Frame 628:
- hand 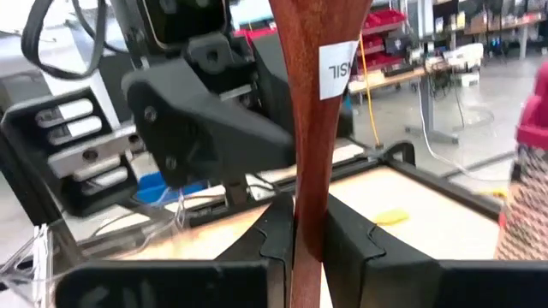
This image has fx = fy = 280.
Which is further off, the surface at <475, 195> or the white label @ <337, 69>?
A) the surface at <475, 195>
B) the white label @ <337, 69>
A
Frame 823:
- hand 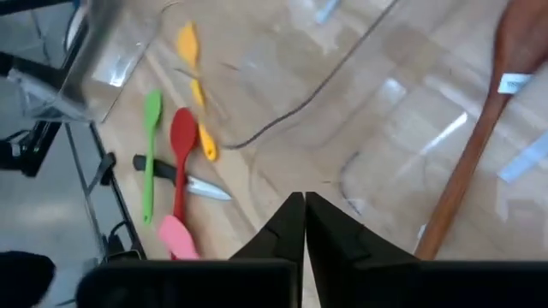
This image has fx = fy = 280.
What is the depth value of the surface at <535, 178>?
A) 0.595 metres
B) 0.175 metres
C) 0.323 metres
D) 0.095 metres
B
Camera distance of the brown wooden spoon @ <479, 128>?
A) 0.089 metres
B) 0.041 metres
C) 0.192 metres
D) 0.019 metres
C
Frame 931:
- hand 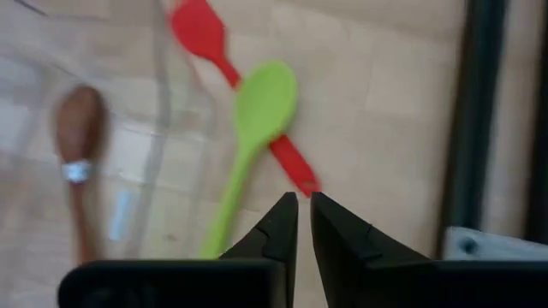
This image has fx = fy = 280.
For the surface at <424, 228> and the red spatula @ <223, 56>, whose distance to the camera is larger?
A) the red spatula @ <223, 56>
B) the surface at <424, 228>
A
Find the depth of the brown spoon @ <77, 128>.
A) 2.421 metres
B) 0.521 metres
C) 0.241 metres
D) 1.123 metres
C
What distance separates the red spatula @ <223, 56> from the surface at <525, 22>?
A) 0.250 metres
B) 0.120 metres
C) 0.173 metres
A
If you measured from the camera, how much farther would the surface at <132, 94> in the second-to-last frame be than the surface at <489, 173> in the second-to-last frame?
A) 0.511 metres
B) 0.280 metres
B
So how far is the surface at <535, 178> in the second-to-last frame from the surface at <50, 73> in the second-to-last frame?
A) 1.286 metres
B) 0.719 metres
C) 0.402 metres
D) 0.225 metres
B
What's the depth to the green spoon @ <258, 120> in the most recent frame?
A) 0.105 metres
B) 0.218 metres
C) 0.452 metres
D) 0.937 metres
B
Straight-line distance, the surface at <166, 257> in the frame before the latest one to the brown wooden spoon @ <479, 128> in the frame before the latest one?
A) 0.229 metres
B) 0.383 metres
B
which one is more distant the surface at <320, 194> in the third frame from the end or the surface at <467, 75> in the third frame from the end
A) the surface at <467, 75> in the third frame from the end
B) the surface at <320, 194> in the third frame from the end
A
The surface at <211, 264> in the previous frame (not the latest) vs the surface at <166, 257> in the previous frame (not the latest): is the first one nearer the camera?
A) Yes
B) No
A
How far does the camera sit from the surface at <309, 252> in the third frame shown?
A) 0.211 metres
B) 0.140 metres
A
